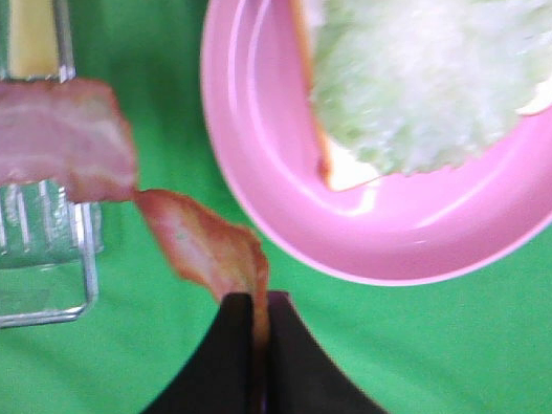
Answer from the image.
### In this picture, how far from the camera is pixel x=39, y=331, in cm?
27.1 cm.

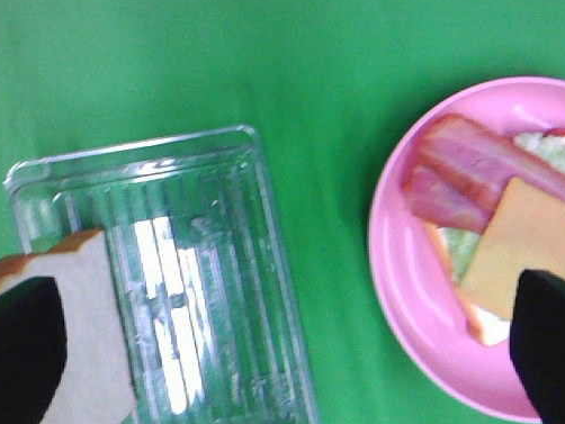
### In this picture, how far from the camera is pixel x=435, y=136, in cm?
33.7 cm.

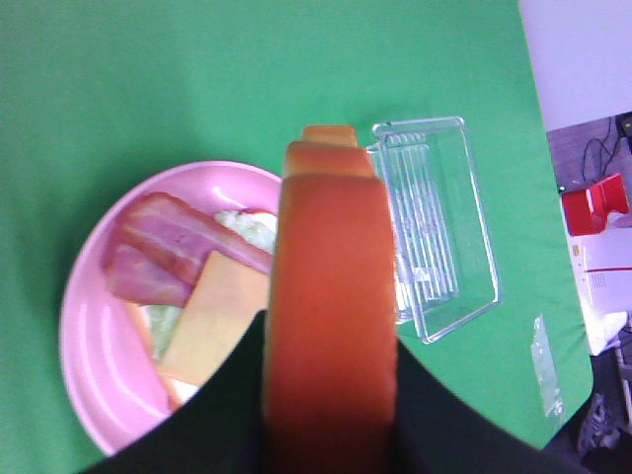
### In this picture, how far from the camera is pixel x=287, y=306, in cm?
7.4 cm.

